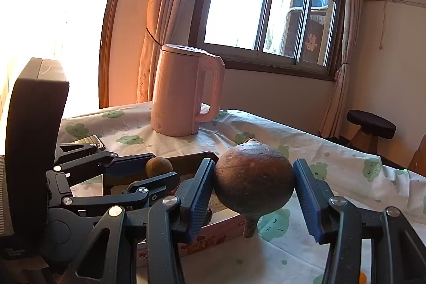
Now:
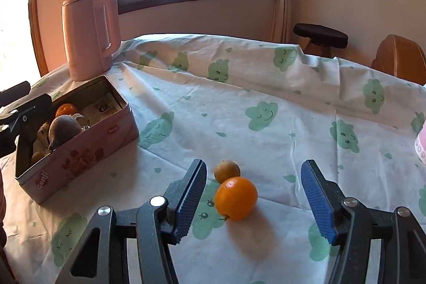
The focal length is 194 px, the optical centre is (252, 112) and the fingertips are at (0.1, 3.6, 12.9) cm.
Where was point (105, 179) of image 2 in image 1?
[230, 265]
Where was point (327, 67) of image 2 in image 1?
[401, 180]
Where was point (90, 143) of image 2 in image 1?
[218, 232]
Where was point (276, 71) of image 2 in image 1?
[364, 181]
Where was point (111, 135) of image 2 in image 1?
[239, 226]
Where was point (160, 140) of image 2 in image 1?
[280, 235]
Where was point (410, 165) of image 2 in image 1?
out of view
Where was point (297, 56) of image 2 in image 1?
[381, 169]
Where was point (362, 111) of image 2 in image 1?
[420, 217]
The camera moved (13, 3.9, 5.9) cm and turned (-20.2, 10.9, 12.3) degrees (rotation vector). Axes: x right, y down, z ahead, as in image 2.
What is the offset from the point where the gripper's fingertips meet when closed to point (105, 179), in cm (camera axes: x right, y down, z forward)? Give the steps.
In image 1: (230, 265)
Lens distortion: too large to triangulate
Depth by eye: about 16.0 cm
Right of the camera: about -16.3 cm
Down from the camera: about 7.5 cm
Offset = (right, down, depth) - fingertips = (-16.3, 7.5, 16.0) - (0.1, 3.6, 12.9) = (-16.4, 3.9, 3.1) cm
If I closed now, would that point be between the fingertips? no
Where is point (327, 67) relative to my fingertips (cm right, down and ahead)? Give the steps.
In image 1: (401, 180)
Lens distortion: too large to triangulate
Depth by eye: about 32.1 cm
Right of the camera: about 13.4 cm
Down from the camera: about -7.9 cm
Offset = (right, down, depth) - fingertips = (13.4, -7.9, 32.1) - (0.1, 3.6, 12.9) = (13.3, -11.5, 19.2) cm
If I closed now, would that point be between the fingertips? no
